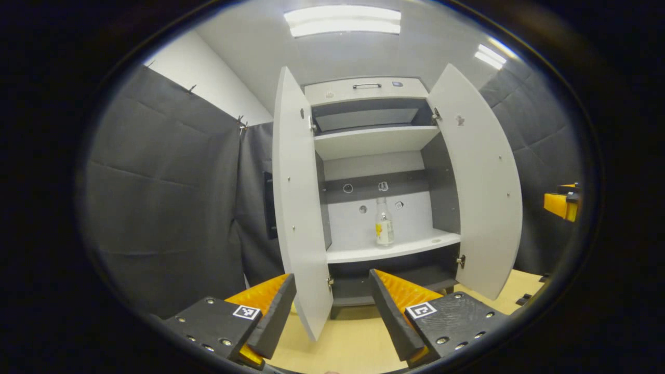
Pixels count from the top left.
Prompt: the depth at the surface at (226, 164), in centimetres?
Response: 101.3

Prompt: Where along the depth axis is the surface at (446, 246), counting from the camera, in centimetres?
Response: 52.7

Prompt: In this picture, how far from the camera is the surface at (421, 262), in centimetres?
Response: 66.0

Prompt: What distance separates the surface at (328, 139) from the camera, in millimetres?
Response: 582

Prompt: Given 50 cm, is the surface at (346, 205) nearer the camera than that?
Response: Nope

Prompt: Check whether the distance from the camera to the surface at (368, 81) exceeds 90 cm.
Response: Nope

